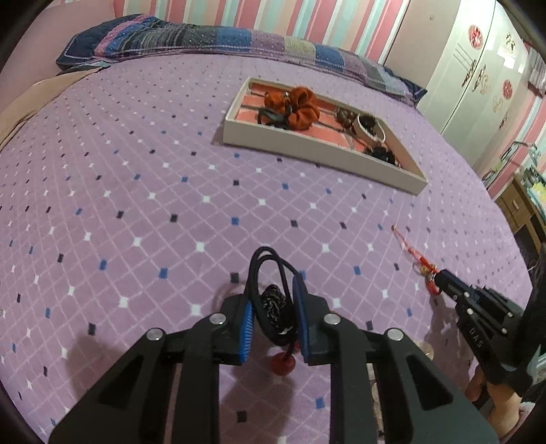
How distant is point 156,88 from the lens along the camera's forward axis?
1.144 ft

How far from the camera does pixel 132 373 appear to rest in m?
0.04

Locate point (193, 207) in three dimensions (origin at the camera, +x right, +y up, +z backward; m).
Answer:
(-0.072, 0.015, -0.179)

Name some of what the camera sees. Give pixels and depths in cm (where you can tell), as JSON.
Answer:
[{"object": "black cord necklace", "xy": [273, 307]}, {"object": "white tray", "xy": [307, 147], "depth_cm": 25.1}, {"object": "orange scrunchie", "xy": [300, 106], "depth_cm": 31.0}, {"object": "white wardrobe", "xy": [478, 68]}]

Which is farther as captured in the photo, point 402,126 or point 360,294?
point 402,126

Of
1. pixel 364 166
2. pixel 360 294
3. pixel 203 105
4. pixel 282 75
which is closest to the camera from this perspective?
pixel 360 294

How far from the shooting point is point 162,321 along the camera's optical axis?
115 mm

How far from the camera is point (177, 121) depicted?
269 millimetres

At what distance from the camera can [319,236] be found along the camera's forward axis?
7.54 inches

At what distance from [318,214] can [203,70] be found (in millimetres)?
579

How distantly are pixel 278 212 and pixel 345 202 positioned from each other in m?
0.09

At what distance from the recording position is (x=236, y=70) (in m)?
0.52

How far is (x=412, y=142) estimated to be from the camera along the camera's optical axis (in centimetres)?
48.8

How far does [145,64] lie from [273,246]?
0.84m

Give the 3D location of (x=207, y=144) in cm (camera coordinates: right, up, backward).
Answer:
(-8.3, 10.1, -24.5)

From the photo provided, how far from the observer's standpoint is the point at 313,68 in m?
0.82

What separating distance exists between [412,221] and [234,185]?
241mm

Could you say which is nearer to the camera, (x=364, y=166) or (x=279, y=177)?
(x=279, y=177)
